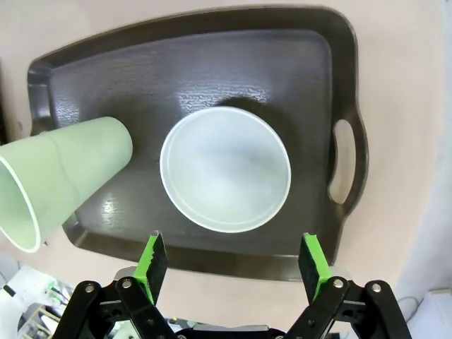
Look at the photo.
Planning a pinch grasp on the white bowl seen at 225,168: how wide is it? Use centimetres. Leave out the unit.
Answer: 11
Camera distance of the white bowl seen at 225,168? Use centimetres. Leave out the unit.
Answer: 26
